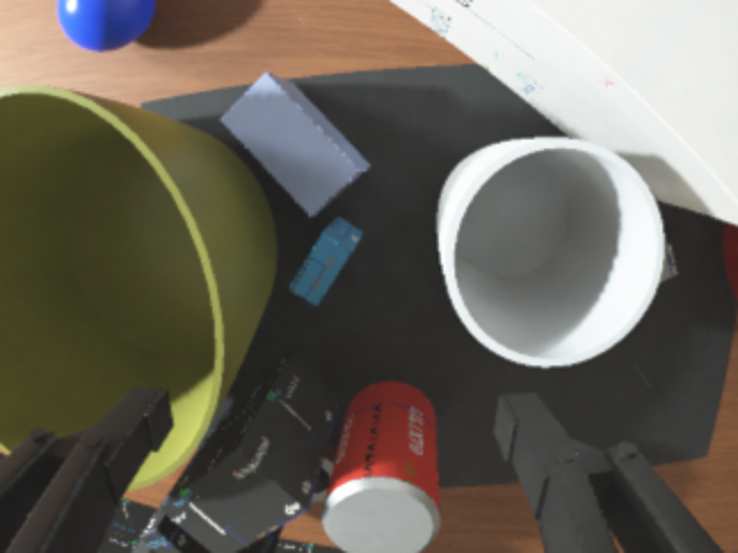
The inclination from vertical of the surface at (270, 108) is 90 deg.
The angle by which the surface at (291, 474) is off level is 90 deg.
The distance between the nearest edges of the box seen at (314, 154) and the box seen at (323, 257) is 1.0 cm.
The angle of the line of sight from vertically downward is 16 deg.
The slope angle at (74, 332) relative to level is 82 deg.
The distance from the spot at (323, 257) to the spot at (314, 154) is 5.7 cm.
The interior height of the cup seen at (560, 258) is 12.5 cm.
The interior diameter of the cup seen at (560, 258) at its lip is 9.1 cm.
